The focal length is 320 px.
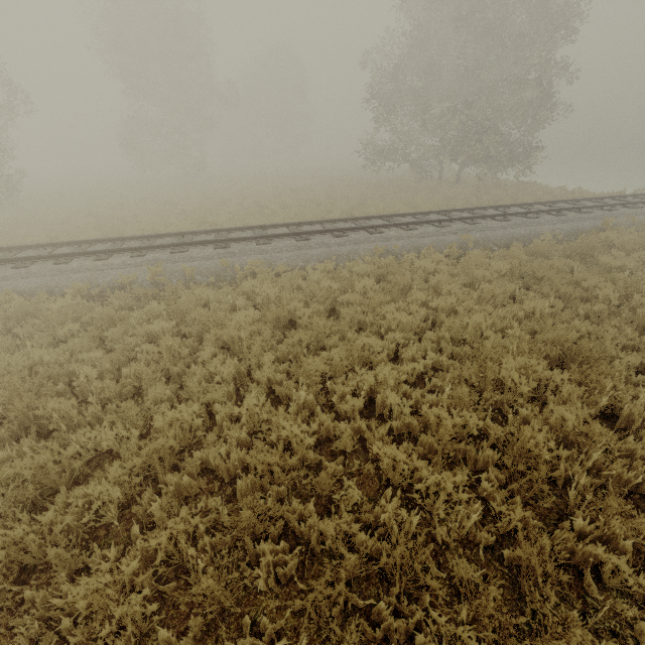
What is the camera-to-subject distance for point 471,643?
2.35 metres

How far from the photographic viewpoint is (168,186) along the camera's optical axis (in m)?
28.4

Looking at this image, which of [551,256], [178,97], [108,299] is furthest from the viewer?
[178,97]

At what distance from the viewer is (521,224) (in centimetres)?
1286

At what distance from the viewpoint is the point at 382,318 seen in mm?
7367

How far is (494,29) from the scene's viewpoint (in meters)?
17.5

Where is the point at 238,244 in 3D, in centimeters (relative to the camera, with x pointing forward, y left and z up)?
(1118, 292, 271)

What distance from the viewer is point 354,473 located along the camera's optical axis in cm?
423

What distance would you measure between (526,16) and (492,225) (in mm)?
13433

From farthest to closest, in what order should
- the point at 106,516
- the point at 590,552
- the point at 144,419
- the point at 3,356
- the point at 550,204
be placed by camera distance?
the point at 550,204, the point at 3,356, the point at 144,419, the point at 106,516, the point at 590,552

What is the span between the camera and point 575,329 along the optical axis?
6.61 metres

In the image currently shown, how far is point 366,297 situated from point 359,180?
21345mm

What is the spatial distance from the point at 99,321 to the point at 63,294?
2.32 meters

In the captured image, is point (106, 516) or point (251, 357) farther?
point (251, 357)

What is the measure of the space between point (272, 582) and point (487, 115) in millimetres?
23124

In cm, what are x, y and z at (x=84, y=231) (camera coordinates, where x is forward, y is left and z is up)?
(1446, 1069, 409)

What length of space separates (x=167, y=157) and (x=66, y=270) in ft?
96.2

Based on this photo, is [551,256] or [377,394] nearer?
[377,394]

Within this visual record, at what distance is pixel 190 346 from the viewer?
261 inches

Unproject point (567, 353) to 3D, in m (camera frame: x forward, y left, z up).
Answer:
(5.71, -4.35, -0.54)

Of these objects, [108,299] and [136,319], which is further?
[108,299]
